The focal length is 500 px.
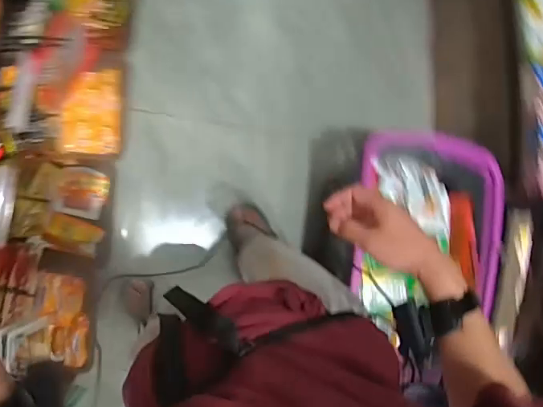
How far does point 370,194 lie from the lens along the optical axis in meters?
0.579

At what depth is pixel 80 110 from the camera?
1.196 m

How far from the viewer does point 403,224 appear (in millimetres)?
540

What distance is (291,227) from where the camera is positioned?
147.5 centimetres

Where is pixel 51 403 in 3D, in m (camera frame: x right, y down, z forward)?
(-0.211, 0.205, 0.433)

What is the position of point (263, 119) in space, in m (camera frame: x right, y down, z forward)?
(-0.017, -0.254, 1.516)

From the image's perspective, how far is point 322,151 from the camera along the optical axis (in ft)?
4.966

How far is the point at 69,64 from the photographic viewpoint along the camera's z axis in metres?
0.994

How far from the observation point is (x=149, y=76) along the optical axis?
4.694ft

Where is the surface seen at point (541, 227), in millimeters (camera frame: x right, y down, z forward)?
(678, 48, 1074)

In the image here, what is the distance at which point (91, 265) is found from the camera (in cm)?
121.9

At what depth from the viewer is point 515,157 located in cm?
114.2
